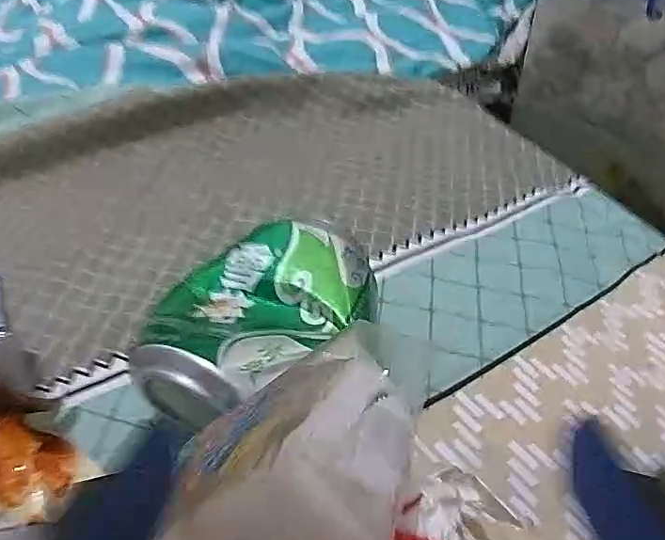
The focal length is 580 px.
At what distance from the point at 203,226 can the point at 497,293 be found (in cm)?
17.4

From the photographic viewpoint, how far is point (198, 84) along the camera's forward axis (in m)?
0.427

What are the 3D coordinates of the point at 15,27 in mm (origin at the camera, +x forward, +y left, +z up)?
(578, 387, 291)

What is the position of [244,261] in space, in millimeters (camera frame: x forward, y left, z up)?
(239, 37, 4)

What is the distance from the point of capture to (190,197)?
0.354 meters

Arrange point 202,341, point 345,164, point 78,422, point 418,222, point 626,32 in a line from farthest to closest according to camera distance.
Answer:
point 626,32 > point 345,164 > point 418,222 > point 78,422 > point 202,341

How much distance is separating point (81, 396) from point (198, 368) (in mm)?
86

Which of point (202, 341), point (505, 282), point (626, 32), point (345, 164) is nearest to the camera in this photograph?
point (202, 341)

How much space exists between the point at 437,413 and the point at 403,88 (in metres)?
0.335

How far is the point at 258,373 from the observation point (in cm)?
19.3

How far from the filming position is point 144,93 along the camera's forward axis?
410 millimetres

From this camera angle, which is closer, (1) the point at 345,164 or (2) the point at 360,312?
(2) the point at 360,312

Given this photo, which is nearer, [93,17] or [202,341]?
[202,341]

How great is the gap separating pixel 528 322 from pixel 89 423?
226mm

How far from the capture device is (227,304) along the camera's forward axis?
0.724 feet

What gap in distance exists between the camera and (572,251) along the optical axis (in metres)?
0.350

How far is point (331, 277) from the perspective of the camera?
0.760 ft

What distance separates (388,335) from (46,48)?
0.434 m

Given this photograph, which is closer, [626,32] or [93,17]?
[626,32]

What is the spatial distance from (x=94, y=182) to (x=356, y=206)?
0.575 ft

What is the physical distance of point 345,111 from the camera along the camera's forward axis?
457mm

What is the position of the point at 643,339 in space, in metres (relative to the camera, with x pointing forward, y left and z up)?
(0.296, -0.178, -0.040)

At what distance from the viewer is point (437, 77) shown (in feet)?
1.815
